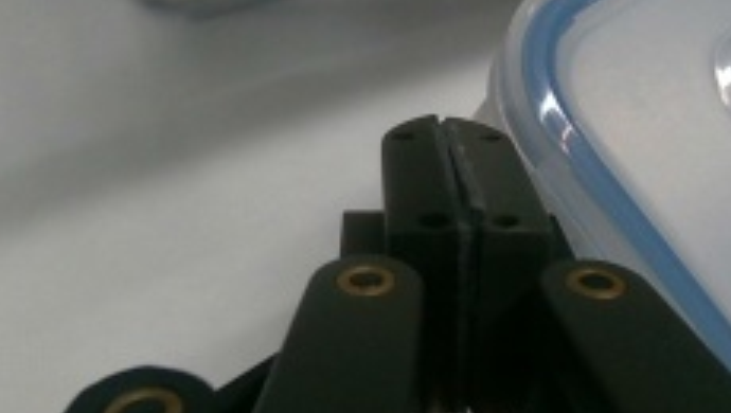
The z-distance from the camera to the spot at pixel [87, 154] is 14.2 cm.
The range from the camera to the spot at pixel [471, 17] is 17.3 cm.
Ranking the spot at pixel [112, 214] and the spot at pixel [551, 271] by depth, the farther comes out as the spot at pixel [112, 214].
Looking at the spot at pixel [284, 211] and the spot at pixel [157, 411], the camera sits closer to the spot at pixel [157, 411].
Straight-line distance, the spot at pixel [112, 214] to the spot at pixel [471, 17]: 9.7 cm.
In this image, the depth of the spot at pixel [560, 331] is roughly 7.2 cm.
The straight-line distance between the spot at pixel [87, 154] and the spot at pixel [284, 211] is 4.1 cm.
